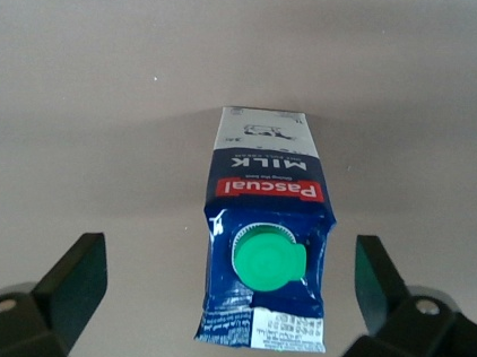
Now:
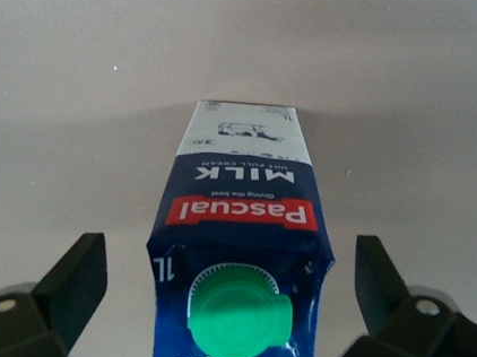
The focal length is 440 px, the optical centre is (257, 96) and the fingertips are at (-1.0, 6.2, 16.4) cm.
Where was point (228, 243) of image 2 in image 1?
[260, 210]
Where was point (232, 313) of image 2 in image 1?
[264, 257]
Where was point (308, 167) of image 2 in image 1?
[316, 160]
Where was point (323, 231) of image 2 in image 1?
[328, 203]
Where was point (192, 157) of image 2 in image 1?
[227, 151]
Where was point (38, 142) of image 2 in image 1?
[89, 140]
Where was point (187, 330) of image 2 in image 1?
[232, 269]
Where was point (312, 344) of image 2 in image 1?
[319, 280]
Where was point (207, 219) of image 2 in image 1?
[245, 193]
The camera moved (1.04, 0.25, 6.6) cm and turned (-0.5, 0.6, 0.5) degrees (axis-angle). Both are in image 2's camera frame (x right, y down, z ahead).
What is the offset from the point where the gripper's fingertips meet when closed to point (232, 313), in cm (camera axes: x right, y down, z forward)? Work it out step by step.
Match in image 1: (264, 257)
Lens distortion: small
Corrected for the turn = (264, 257) rotated by (0.5, -0.6, -0.5) degrees = (261, 253)
Parallax in y = 253 - 313 = -60 px
Pixels from centre = 253 - 96 = 157 px
Depth = (focal length * move down - pixels from centre * move ahead) / parallax = (440 * 0.25 - 157 * 6.6) / (-60) = (110 - 1036.2) / (-60) = -926.2 / (-60) = 15.4 cm
Right of the camera = (x - centre x) * depth / focal length = (232 - 257) * 15.4 / 440 = -0.9 cm
Down from the camera = (y - centre y) * depth / focal length = (313 - 96) * 15.4 / 440 = 7.6 cm
Offset = (right, down, depth) - fingertips = (-0.9, 7.6, 15.4) - (-1.0, 6.2, 16.4) = (0.1, 1.4, -1.0) cm
If I closed now, would that point be between the fingertips? maybe
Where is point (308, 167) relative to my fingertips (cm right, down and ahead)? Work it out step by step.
Match in image 1: (316, 160)
Lens distortion: small, but the point shifts too little to triangulate reliably
Depth by eye ~ 22.8 cm
Right of the camera = (x - centre x) * depth / focal length = (308 - 257) * 22.8 / 440 = 2.6 cm
Down from the camera = (y - centre y) * depth / focal length = (167 - 96) * 22.8 / 440 = 3.7 cm
Offset = (right, down, depth) - fingertips = (2.6, 3.7, 22.8) - (-1.0, 6.2, 16.4) = (3.6, -2.5, 6.4) cm
If I closed now, would that point be between the fingertips? no
